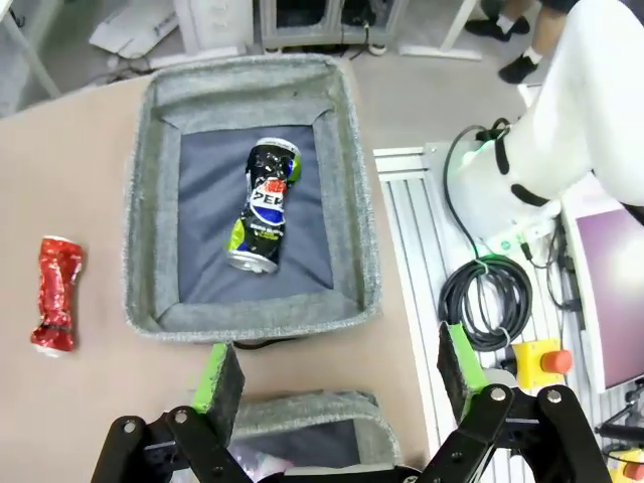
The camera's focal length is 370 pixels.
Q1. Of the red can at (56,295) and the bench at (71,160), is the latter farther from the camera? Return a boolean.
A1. True

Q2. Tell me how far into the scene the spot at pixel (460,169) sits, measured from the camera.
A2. Roughly 55.3 cm

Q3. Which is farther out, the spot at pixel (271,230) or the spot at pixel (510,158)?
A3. The spot at pixel (510,158)

